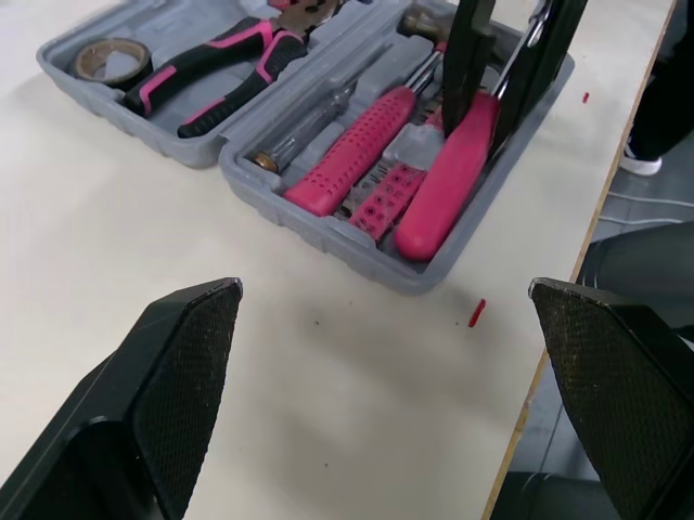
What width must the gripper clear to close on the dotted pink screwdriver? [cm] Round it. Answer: Approx. 2 cm
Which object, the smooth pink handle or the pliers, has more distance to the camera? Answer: The pliers
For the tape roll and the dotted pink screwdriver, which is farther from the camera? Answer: The tape roll
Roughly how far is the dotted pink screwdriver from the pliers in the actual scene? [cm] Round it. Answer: Approx. 11 cm
